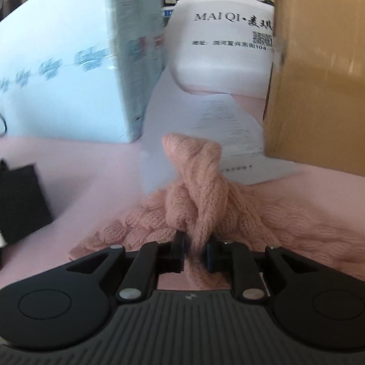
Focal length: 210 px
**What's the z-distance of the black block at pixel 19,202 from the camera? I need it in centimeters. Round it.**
17 cm

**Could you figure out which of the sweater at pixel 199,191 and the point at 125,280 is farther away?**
the sweater at pixel 199,191

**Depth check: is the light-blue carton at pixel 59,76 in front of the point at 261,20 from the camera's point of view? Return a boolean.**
true

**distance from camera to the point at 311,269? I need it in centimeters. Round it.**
7 cm

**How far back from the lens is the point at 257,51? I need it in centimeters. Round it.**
35 cm

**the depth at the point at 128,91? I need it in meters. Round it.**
0.26 m

